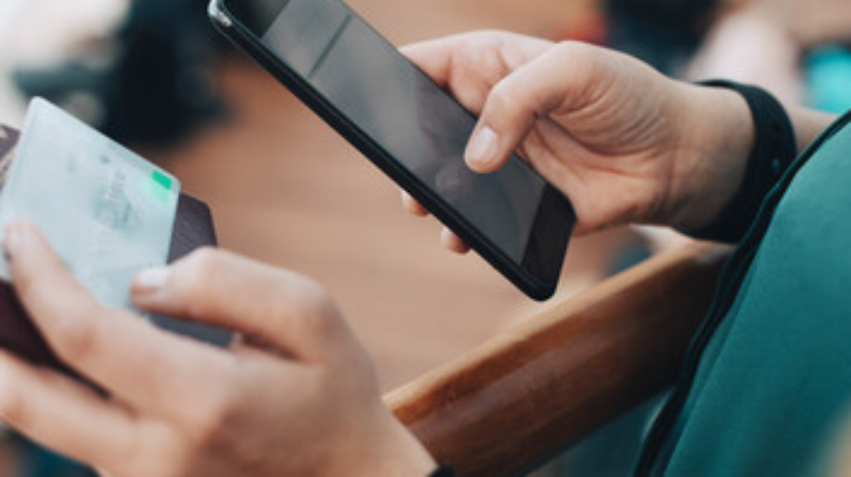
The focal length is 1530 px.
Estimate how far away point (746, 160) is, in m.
0.561
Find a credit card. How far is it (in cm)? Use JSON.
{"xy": [85, 203], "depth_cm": 43.3}
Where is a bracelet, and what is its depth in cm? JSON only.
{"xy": [758, 167], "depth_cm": 55.9}
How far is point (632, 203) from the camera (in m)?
0.580
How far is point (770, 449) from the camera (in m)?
0.440
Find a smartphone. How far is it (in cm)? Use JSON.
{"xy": [391, 114], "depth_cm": 56.4}
